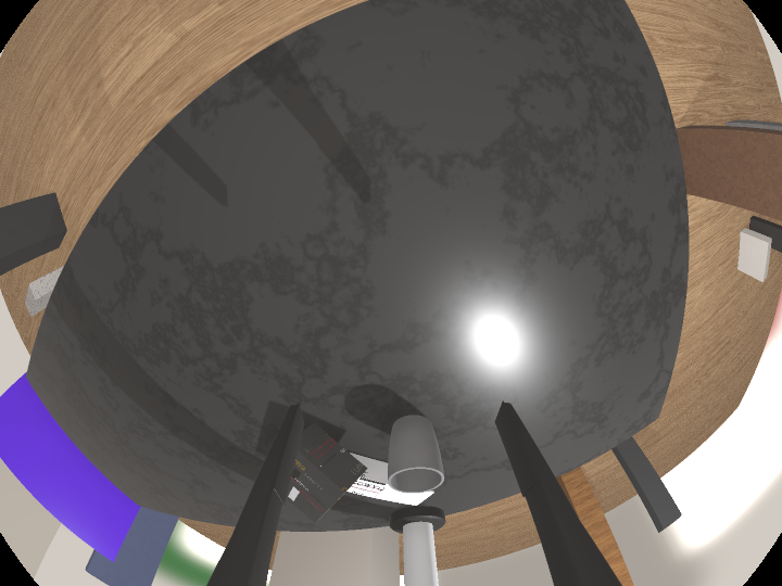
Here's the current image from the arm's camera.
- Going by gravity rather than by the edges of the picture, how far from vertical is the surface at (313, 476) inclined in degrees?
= 60
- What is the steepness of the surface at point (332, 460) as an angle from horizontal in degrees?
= 90
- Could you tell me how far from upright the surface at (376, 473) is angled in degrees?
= 0
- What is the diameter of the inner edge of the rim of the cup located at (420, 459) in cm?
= 4
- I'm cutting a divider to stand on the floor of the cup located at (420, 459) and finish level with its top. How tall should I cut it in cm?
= 6
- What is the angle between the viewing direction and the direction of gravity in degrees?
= 23
